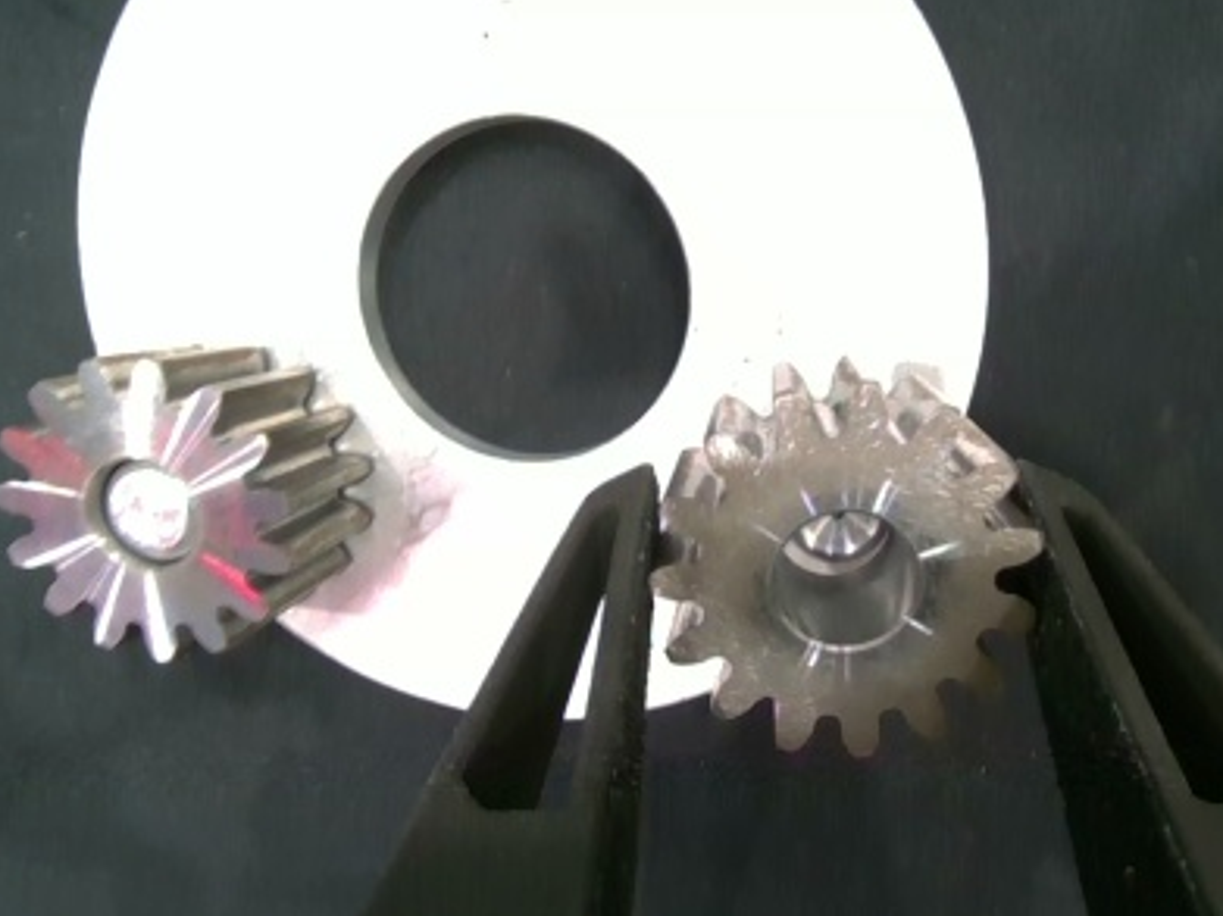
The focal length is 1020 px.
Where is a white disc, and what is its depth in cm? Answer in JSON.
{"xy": [289, 89], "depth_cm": 14.6}
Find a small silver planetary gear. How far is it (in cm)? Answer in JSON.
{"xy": [808, 486], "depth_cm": 10.6}
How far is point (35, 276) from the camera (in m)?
0.16
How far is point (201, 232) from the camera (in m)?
0.15
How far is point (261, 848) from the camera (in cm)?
19.0
